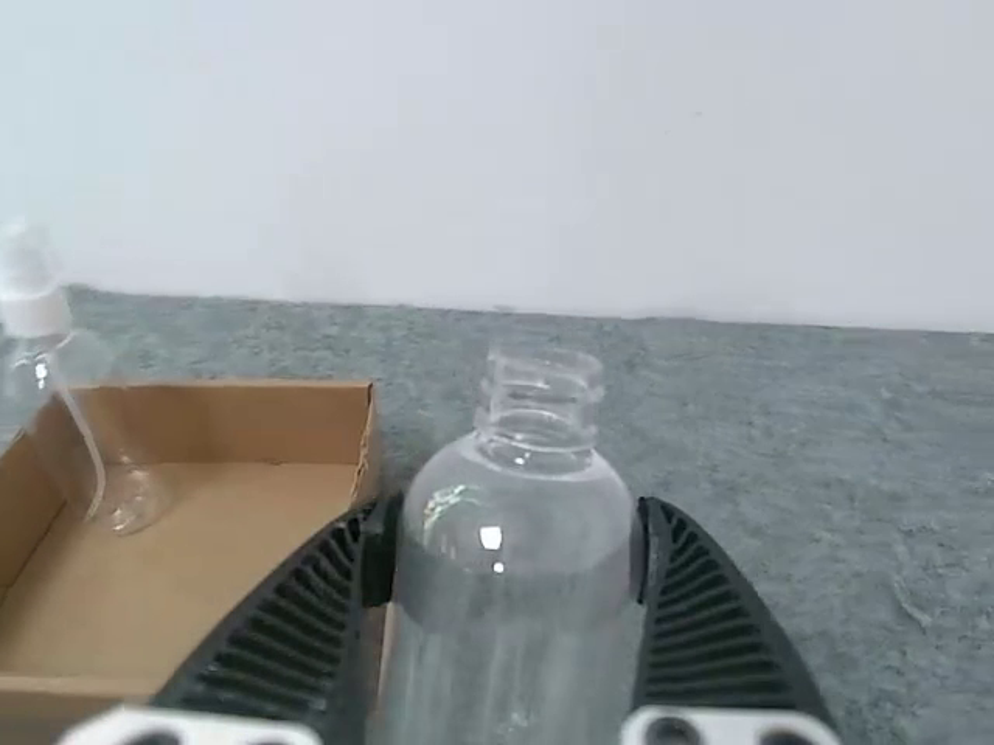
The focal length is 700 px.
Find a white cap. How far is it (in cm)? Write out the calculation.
Pixel: (33, 295)
Edge pixels: (35, 227), (35, 336)
Size in pixels = 336 − 227 = 109 px
Real size ≈ 4.1 cm
Distance from the camera = focal length × real size / size in pixels = 700 × 4.1 / 109 = 26.3 cm
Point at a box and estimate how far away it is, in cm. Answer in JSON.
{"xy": [267, 458], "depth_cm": 36.2}
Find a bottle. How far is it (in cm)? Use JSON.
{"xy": [516, 637], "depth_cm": 11.6}
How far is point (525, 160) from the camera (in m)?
0.421
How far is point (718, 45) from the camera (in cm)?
37.5
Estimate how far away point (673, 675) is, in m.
0.087
